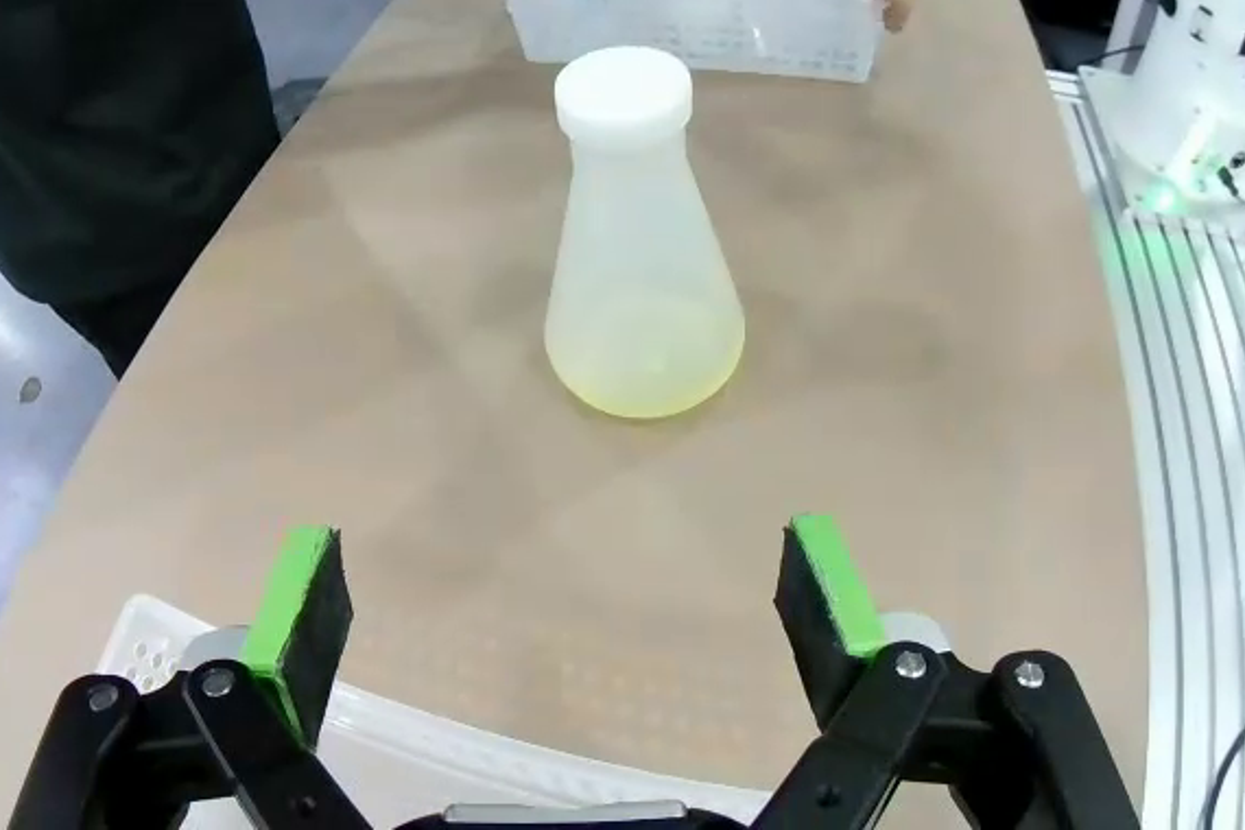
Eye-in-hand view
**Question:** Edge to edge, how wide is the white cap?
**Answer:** 50 millimetres

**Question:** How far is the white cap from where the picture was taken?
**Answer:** 283 millimetres

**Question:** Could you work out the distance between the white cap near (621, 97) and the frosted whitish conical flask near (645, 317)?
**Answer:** 106 millimetres

